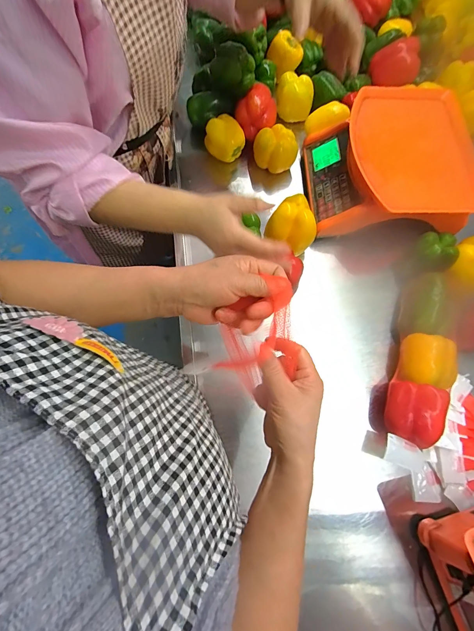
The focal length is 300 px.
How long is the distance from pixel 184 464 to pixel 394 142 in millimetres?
645

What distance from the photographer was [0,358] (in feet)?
0.560

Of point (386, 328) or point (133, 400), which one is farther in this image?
point (386, 328)

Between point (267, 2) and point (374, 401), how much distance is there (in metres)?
0.709

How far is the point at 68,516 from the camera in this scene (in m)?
0.145

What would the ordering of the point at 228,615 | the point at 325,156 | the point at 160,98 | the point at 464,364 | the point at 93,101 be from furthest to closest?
the point at 325,156 > the point at 464,364 > the point at 160,98 > the point at 93,101 > the point at 228,615

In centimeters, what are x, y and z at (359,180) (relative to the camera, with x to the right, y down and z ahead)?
(22.8, -25.1, 55.9)

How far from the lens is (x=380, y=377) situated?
54.3 centimetres

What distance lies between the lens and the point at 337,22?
40.9cm

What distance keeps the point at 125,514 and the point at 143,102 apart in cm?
54.0

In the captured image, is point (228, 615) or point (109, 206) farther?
point (109, 206)

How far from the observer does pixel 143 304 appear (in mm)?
327

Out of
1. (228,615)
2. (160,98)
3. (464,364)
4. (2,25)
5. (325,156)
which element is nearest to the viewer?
(228,615)

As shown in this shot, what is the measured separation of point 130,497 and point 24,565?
0.056 metres

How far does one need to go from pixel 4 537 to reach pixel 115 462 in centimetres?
5.3

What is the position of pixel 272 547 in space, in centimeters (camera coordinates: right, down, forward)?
(3.4, 22.2, 28.8)

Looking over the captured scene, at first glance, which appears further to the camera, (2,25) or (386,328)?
(386,328)

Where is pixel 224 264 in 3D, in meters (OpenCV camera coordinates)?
(-0.013, -0.054, 0.320)

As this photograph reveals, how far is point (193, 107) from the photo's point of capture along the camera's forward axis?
0.660m

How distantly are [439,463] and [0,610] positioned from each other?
575mm

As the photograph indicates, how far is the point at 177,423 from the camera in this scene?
0.243 meters

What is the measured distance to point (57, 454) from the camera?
155mm

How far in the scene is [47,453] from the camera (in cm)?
15.1
